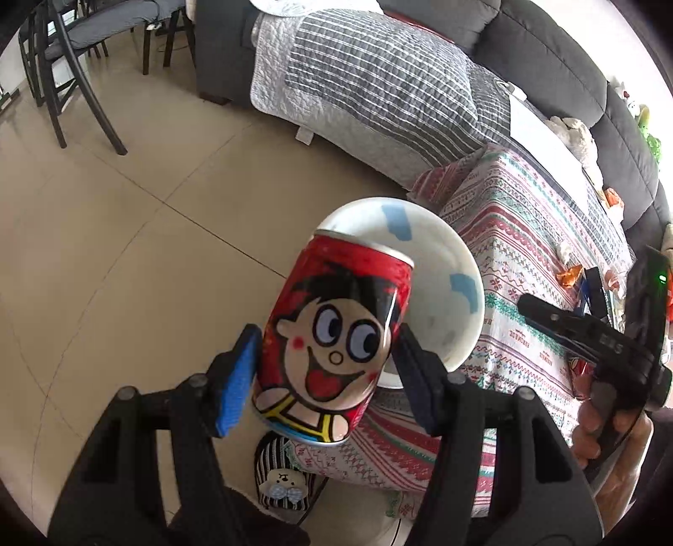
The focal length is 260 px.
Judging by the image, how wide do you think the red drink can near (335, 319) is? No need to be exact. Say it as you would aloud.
Two inches.
